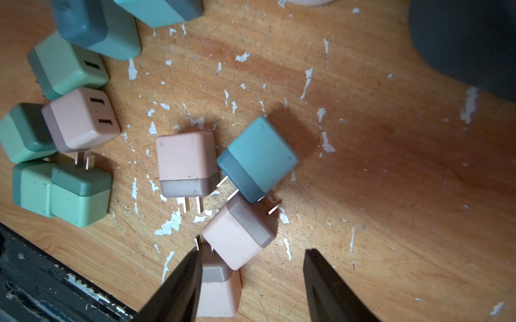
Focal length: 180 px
To bring the jaws onto the teal plug at (259,156) vertically in the wrist view, the gripper should travel 3.4 centimeters up.
I need to move sideways to line up with the teal plug at (259,156), and the move is 0.4 centimeters to the right.
The along-axis distance from the fingertips to the teal plug at (259,156) works out to 4.6 centimeters.
